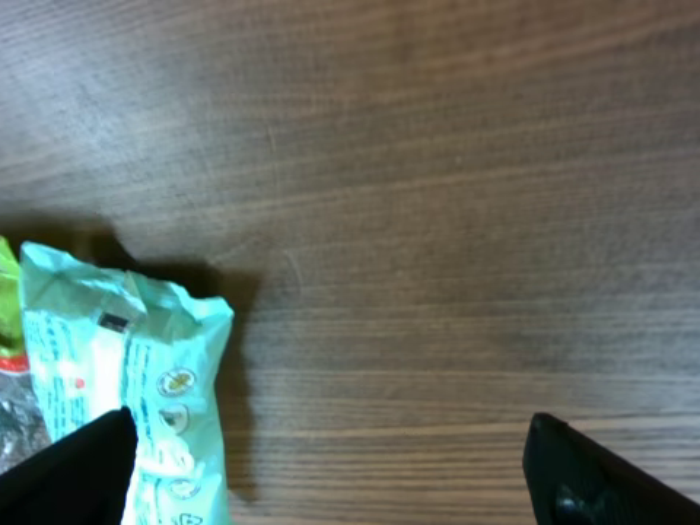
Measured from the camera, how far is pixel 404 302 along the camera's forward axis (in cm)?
16.7

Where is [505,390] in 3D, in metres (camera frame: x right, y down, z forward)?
(0.056, 0.046, 0.172)

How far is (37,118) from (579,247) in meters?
0.194

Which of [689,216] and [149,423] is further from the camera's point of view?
[149,423]

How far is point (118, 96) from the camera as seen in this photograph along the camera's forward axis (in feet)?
0.524

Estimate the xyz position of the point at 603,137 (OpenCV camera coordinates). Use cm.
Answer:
(7.4, -3.6, 14.1)

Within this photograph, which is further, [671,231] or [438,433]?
[438,433]

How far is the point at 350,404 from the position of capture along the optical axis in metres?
0.184

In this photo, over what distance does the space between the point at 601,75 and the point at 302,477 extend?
183 millimetres

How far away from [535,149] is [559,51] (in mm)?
27

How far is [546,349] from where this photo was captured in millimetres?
164

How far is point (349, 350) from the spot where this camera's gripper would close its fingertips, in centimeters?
8.2

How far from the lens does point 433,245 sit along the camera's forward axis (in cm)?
15.9

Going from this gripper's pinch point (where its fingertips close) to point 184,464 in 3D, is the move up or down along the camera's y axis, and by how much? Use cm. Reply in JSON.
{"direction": "down", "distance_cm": 4.1}

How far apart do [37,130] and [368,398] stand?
16.0 cm

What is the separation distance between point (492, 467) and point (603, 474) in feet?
0.407

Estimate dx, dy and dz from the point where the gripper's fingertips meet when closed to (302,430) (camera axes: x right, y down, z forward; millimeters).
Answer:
(-15, 34, 97)

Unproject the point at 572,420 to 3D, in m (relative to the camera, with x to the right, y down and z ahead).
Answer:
(0.079, 0.056, 0.171)

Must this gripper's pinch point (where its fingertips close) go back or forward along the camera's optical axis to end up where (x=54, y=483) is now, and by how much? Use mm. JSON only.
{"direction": "back", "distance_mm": 29}

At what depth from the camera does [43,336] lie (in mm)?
161

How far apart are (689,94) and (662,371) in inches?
3.44

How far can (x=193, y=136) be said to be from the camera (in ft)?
0.525

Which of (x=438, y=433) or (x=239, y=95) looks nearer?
(x=239, y=95)

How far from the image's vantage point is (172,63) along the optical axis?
0.153 meters

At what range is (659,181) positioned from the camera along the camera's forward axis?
5.59 inches
